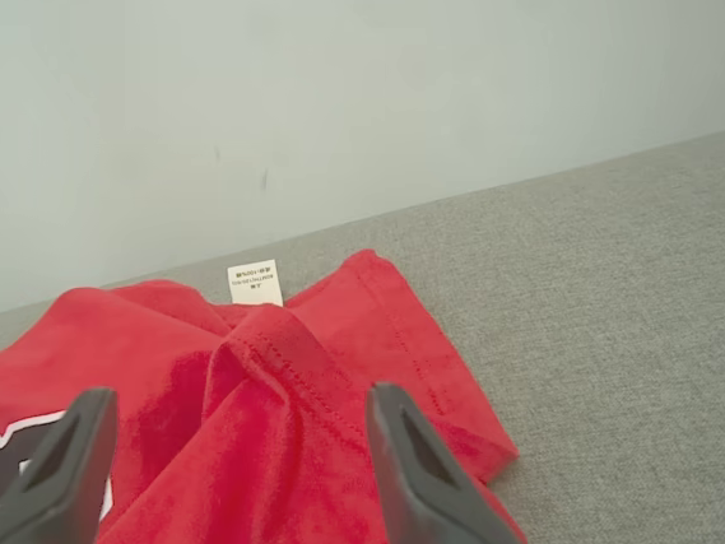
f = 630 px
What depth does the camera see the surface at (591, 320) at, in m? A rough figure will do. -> The distance between the lens and the surface at (591, 320) is 0.26m.
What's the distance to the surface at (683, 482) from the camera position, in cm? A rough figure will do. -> In camera coordinates, the surface at (683, 482) has a depth of 19cm.
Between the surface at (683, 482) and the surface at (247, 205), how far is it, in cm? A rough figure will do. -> A string stretched from the surface at (247, 205) to the surface at (683, 482) would measure 47cm.
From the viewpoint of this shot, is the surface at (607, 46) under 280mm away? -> no
